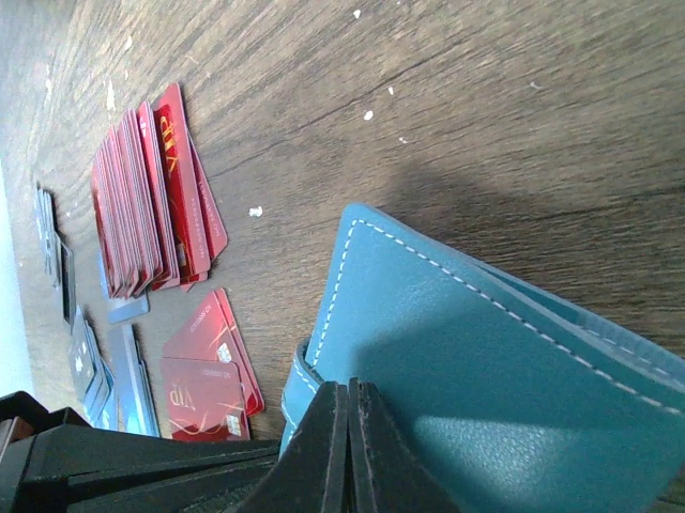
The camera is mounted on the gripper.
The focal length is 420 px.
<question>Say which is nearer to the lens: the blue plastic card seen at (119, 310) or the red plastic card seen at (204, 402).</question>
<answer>the red plastic card</answer>
